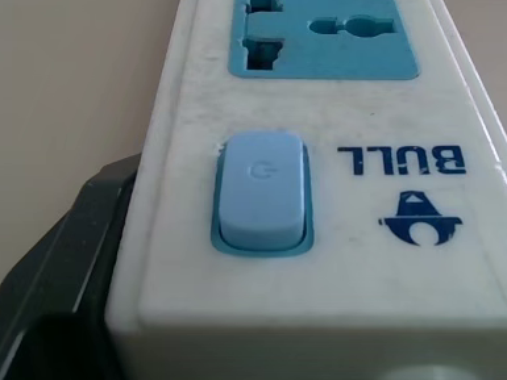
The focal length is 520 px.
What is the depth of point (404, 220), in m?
0.066
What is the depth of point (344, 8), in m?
0.102
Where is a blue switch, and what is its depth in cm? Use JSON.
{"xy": [262, 190], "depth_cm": 6.5}
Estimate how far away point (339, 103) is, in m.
0.081
